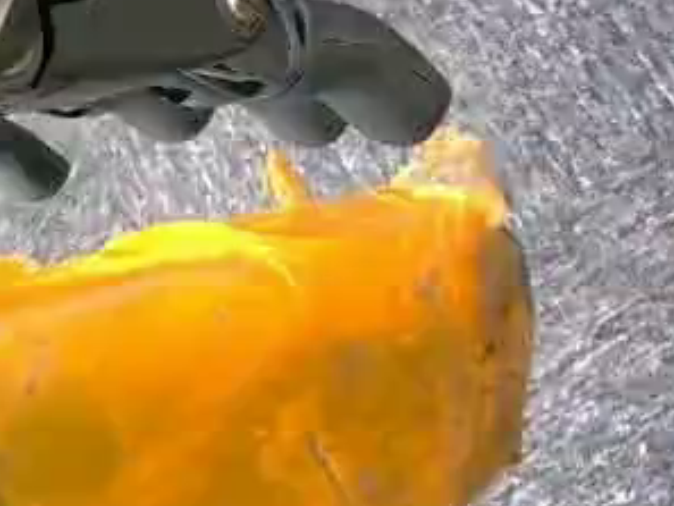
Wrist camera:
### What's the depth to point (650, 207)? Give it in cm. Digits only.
53.7

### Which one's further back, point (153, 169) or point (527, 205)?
point (153, 169)

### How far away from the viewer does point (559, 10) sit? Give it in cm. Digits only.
56.7

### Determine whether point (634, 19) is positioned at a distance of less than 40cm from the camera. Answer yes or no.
no

